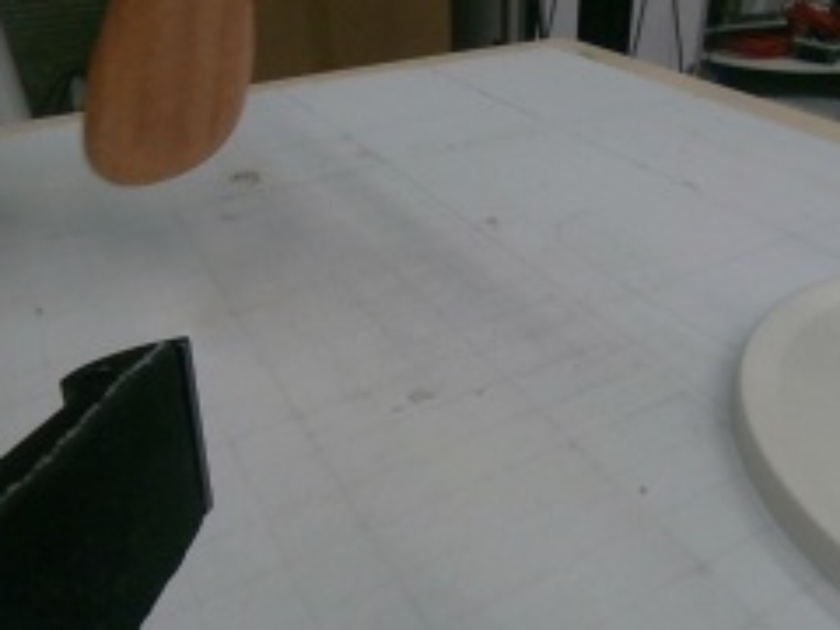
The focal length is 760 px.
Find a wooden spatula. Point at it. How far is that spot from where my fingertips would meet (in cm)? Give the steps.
Where the fingertips would meet: pixel (542, 379), depth ~ 11.2 cm
Wooden spatula: pixel (169, 57), depth ~ 26.1 cm
Ahead = object depth - fingertip depth = 26.1 - 11.2 = 14.9 cm
Right of the fingertips ~ -11.6 cm
Down from the fingertips ~ -10.2 cm
Total distance = sqrt(ahead**2 + right**2 + down**2) = sqrt(14.9**2 + (-11.6)**2 + (-10.2)**2) = 21.5 cm
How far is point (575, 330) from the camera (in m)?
0.30
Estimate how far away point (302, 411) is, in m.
0.26
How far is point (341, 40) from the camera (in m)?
1.70
